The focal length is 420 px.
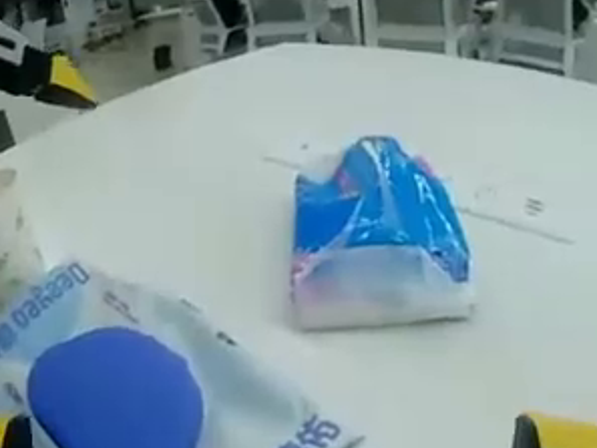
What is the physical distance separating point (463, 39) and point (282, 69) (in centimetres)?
186.1

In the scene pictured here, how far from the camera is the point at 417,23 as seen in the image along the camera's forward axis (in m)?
2.037

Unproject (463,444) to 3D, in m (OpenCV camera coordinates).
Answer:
(0.074, 0.096, 0.160)

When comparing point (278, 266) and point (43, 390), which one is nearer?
point (43, 390)

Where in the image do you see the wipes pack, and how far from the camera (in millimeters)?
(155,436), 156 millimeters

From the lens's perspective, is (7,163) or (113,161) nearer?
(113,161)

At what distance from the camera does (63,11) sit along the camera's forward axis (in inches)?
150.03

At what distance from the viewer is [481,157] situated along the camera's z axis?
1.290 feet

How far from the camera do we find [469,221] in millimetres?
303

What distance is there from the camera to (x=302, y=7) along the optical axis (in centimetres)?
262.3

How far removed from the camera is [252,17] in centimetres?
271.6

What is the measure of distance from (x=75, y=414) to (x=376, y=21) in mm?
2379

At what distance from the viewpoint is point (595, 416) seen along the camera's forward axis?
156 millimetres

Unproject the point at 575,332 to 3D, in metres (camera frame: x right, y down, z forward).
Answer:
(0.161, 0.061, 0.203)

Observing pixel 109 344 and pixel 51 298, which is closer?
pixel 109 344

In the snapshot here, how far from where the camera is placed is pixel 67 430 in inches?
6.24

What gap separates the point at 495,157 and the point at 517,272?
181 mm

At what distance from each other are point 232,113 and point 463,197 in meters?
0.338
